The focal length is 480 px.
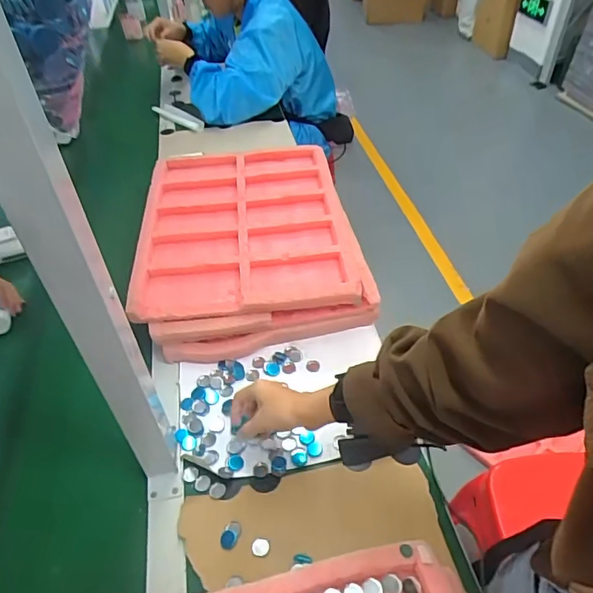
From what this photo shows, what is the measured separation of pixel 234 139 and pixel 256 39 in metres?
0.260

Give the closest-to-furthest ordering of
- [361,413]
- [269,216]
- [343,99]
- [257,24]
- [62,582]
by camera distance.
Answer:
1. [361,413]
2. [62,582]
3. [269,216]
4. [257,24]
5. [343,99]

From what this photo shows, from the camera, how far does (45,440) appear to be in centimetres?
60.2

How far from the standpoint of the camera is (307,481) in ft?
1.901

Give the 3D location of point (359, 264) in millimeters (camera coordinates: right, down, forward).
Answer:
(95, -49, 728)

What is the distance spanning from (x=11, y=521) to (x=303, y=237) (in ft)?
1.780

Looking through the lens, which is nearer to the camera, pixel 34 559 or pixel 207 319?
pixel 34 559

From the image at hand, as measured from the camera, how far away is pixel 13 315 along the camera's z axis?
777 mm

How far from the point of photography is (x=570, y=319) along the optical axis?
238 mm

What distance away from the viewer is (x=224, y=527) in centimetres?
54.1

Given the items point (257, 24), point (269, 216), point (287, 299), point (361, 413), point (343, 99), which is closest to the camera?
point (361, 413)

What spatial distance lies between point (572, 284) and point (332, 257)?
0.507 metres

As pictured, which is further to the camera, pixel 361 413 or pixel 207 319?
pixel 207 319

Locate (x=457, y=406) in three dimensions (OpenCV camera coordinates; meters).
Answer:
(0.119, 0.081, 0.357)

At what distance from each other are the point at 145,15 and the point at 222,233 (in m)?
1.896

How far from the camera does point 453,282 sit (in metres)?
1.868

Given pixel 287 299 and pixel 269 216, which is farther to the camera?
pixel 269 216

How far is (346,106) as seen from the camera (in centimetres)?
272.7

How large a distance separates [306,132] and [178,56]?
439 mm

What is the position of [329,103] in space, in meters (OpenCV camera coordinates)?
(0.103, -0.602, 1.501)

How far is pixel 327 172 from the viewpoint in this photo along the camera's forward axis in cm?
87.9

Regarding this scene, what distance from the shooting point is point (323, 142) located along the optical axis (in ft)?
5.123

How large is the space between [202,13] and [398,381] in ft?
6.776
